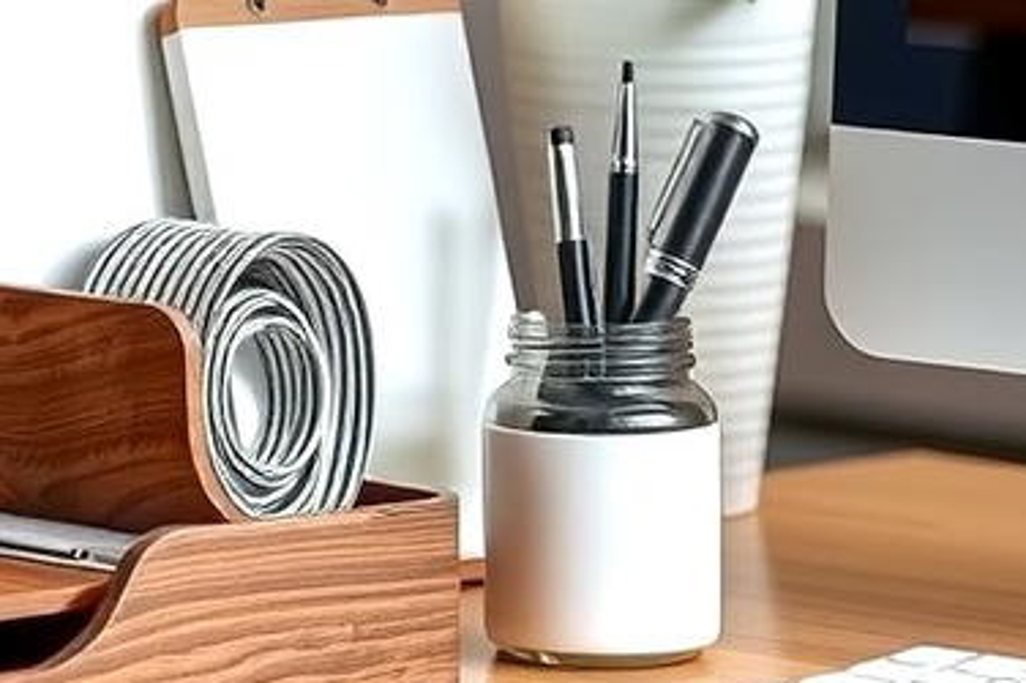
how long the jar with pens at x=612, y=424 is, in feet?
0.6ft

